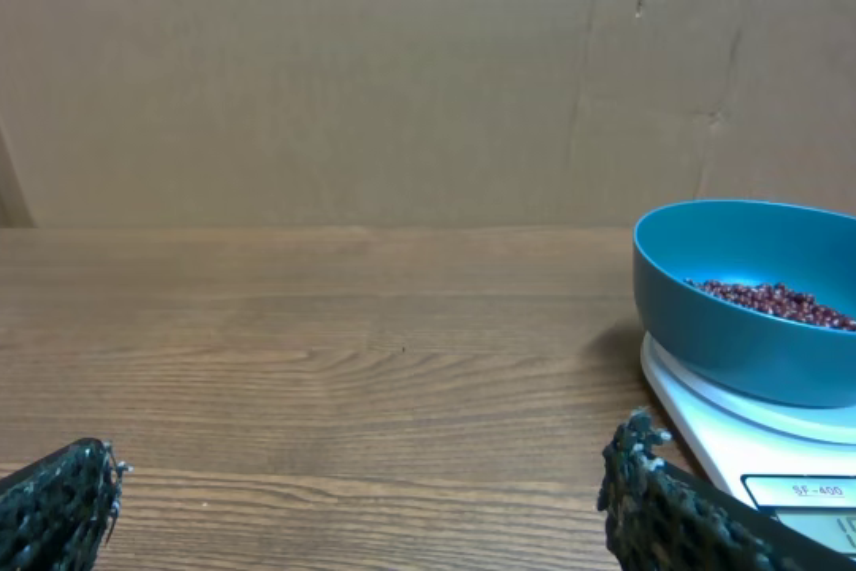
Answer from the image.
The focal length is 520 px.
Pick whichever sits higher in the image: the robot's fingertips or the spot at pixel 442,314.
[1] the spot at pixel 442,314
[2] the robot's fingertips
[1]
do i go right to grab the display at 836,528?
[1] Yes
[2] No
[1]
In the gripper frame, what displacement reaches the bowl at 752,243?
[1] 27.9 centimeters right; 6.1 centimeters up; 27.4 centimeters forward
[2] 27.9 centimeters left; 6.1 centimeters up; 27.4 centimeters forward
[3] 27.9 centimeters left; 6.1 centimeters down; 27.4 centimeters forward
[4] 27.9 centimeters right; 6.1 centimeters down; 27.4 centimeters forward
[4]
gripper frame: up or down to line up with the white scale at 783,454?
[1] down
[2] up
[1]
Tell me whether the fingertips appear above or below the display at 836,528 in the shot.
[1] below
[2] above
[2]
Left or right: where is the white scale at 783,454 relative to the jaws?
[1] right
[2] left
[1]
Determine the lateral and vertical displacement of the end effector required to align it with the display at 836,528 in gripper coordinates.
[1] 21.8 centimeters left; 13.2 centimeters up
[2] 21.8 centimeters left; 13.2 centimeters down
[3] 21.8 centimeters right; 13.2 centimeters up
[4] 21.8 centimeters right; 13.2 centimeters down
[4]
